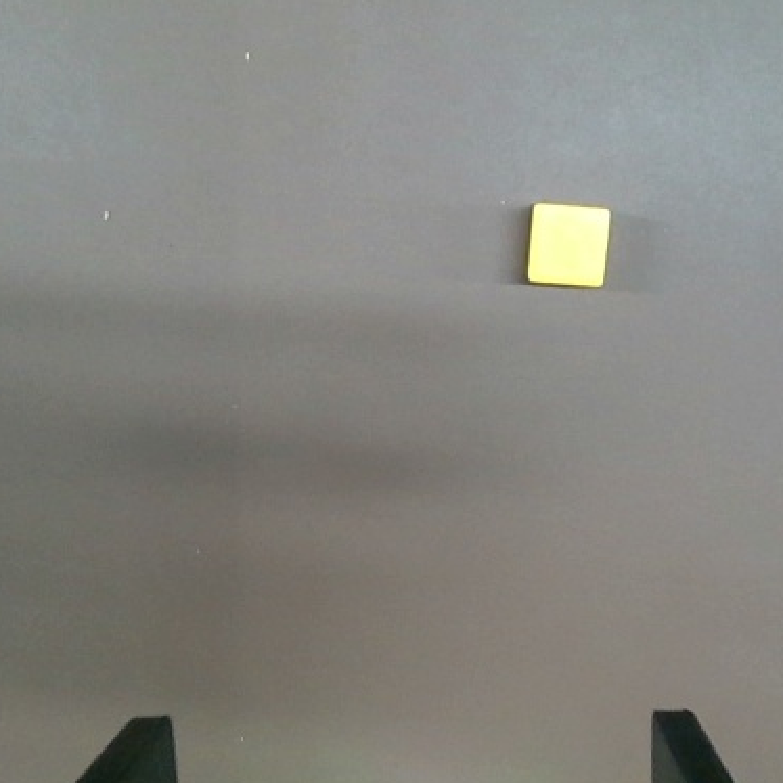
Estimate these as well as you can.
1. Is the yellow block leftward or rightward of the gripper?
right
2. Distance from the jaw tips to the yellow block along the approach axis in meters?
0.387 m
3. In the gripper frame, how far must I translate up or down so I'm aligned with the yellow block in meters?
0.136 m up
